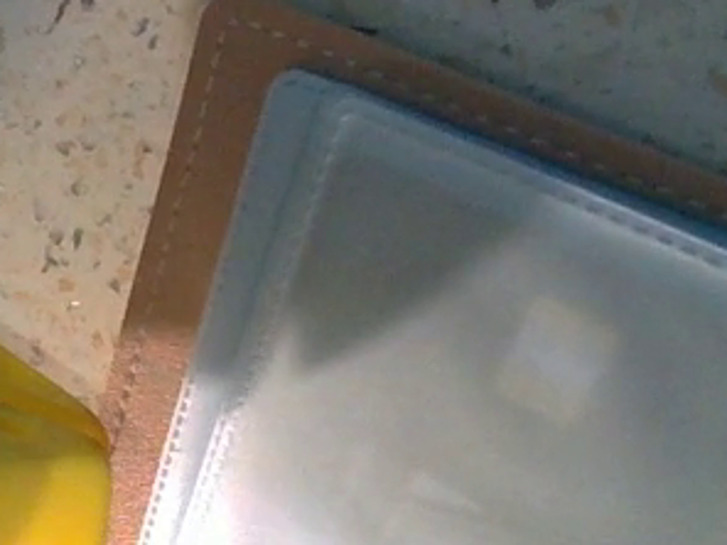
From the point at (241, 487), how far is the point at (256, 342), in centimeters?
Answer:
About 1.8cm
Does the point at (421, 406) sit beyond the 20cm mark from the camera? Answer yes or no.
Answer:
No
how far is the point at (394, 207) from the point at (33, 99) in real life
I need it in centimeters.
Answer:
About 6.1cm
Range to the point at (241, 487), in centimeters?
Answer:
About 11.3cm
